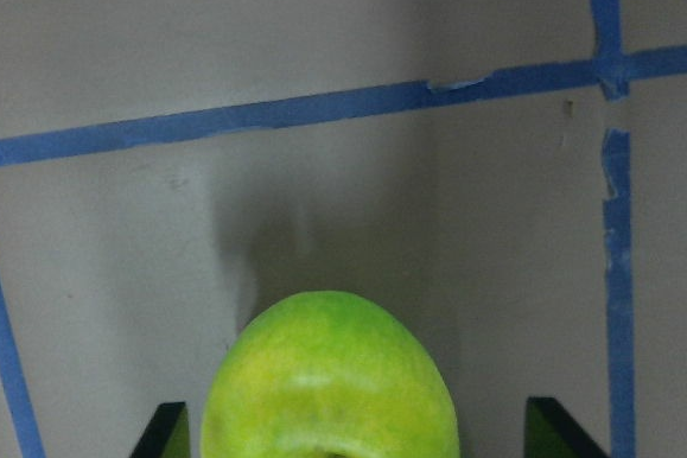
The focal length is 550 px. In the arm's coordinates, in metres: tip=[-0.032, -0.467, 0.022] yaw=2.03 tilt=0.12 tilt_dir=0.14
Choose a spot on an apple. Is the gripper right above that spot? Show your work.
Apple: pixel (330, 402)
Where the gripper would land: (353, 411)
Error right in the picture: about -0.006 m
Error up in the picture: about 0.014 m
Picture right, in the arm's axes = (cos(yaw), sin(yaw)) = (cos(2.03), sin(2.03)) = (-0.443, 0.896)
Picture up, in the arm's axes = (-sin(yaw), cos(yaw)) = (-0.896, -0.443)
Move = error right * picture right + error up * picture up = -0.006 * (-0.443, 0.896) + 0.014 * (-0.896, -0.443) = (-0.010, -0.012) m
New position = tip + move = (-0.032, -0.467) + (-0.010, -0.012) = (-0.042, -0.479) m
Distance to move = sqrt((-0.010)^2 + (-0.012)^2) = 0.016 m
Lined up (within 0.02 m)? 0.016 < 0.02, so yes
